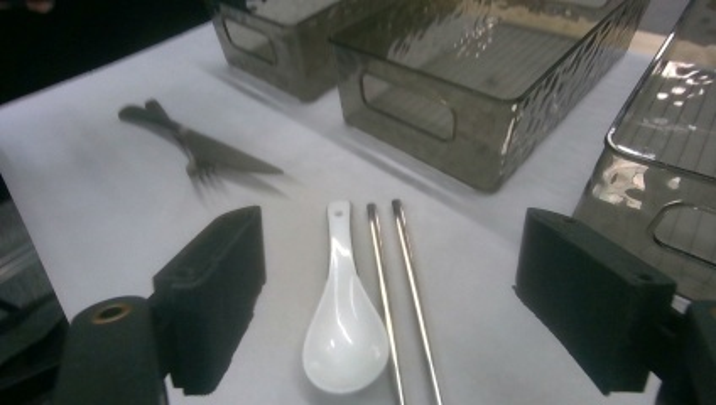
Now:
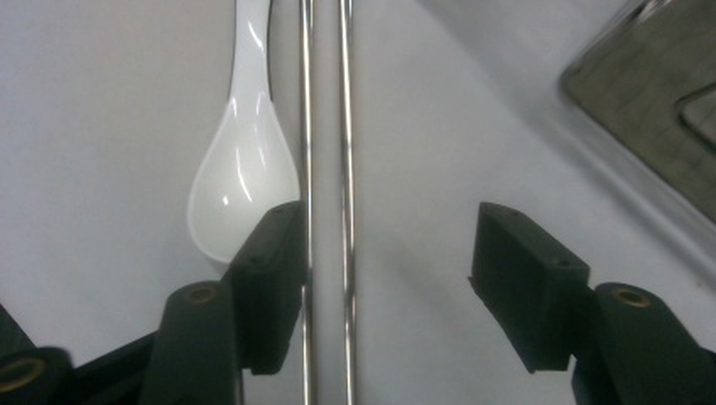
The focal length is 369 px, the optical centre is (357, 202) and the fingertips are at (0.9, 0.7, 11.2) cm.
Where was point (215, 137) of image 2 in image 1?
[319, 303]
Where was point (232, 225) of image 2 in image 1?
[339, 362]
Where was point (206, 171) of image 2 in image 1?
[314, 326]
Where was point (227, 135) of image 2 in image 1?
[328, 301]
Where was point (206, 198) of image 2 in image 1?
[317, 343]
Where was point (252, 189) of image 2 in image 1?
[351, 334]
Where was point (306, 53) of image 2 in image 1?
[378, 258]
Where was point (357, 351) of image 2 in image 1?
out of view
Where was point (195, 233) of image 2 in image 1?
[309, 372]
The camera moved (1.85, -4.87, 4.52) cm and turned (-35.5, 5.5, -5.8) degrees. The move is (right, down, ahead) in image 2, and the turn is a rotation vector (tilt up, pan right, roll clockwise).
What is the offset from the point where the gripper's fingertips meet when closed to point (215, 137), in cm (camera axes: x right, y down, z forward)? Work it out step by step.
Match in image 1: (319, 303)
Lens distortion: small
Without the rotation = (319, 303) rotated by (35.5, -5.5, 5.8) degrees = (282, 60)
Shift in y = 60 - 137 = -77 px
Pixels from centre = 60 - 202 = -142 px
Depth = (focal length × move down - pixels from centre × move ahead) / shift = (369 × (-4.87) - (-142) × 4.52) / (-77) = (-1797.03 - (-641.84)) / (-77) = -1155.19 / (-77) = 15.0 cm
Right of the camera = (x - centre x) × depth / focal length = (215 - 357) × 15.0 / 369 = -5.8 cm
Down from the camera = (y - centre y) × depth / focal length = (137 - 202) × 15.0 / 369 = -2.6 cm
From the fingertips = (right, down, depth) - fingertips = (-5.8, -2.6, 15.0) - (0.9, 0.7, 11.2) = (-6.7, -3.3, 3.8) cm
Is that point where the fingertips would close? no
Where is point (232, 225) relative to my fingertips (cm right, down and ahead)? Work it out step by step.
Match in image 1: (339, 362)
Lens distortion: small
Without the rotation = (339, 362) rotated by (35.5, -5.5, 5.8) degrees = (301, 119)
Shift in y = 119 - 225 = -106 px
Pixels from centre = 119 - 202 = -83 px
Depth = (focal length × move down - pixels from centre × move ahead) / shift = (369 × (-4.87) - (-83) × 4.52) / (-106) = (-1797.03 - (-375.16)) / (-106) = -1421.87 / (-106) = 13.4 cm
Right of the camera = (x - centre x) × depth / focal length = (232 - 357) × 13.4 / 369 = -4.5 cm
Down from the camera = (y - centre y) × depth / focal length = (225 - 202) × 13.4 / 369 = 0.8 cm
From the fingertips = (right, down, depth) - fingertips = (-4.5, 0.8, 13.4) - (0.9, 0.7, 11.2) = (-5.4, 0.1, 2.2) cm
Is that point where the fingertips would close? no
